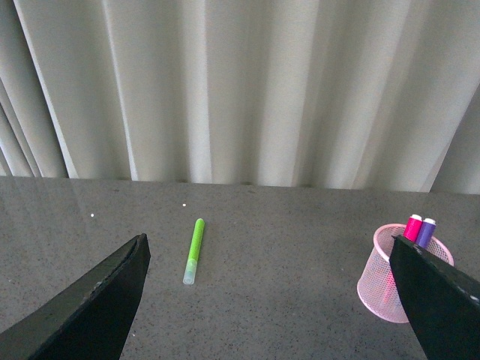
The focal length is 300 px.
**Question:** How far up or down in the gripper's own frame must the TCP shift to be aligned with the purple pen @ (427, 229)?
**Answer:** Go 15.0 cm down.

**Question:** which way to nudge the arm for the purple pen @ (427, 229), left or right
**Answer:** Looks like right.

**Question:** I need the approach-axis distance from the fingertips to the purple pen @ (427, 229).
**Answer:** Approx. 19.7 cm.

